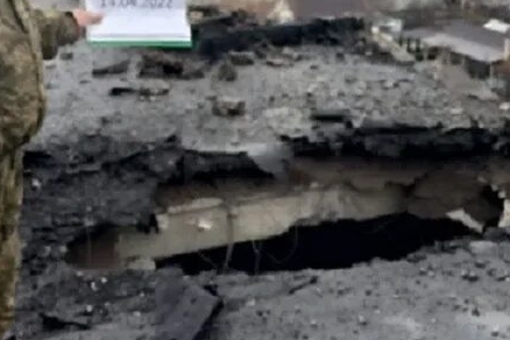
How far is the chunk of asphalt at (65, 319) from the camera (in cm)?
344.9
